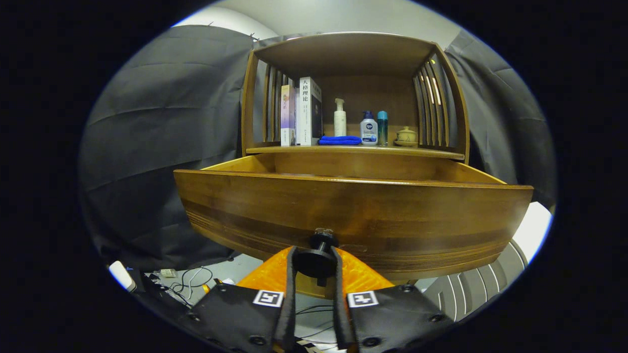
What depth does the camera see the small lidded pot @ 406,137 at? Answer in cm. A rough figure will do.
It's about 50 cm away.
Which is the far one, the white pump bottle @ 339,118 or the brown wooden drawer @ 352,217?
The white pump bottle is further away.
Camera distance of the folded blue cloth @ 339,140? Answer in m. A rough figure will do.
That's 0.51 m.
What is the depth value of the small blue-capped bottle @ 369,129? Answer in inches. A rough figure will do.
I'd estimate 21 in.
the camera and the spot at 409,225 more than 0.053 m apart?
Yes.
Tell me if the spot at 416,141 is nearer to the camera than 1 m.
Yes.
